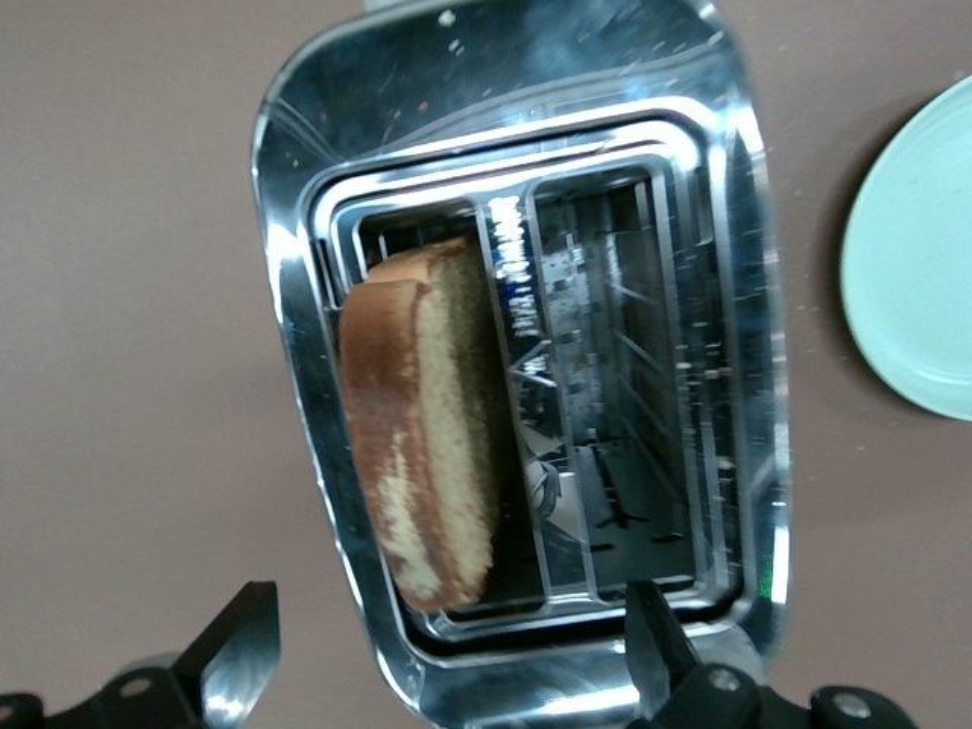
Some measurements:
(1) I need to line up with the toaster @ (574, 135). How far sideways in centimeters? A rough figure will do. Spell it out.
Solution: Right by three centimetres
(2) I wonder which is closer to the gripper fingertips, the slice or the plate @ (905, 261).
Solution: The slice
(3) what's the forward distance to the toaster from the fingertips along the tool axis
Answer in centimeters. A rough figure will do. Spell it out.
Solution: One centimetre
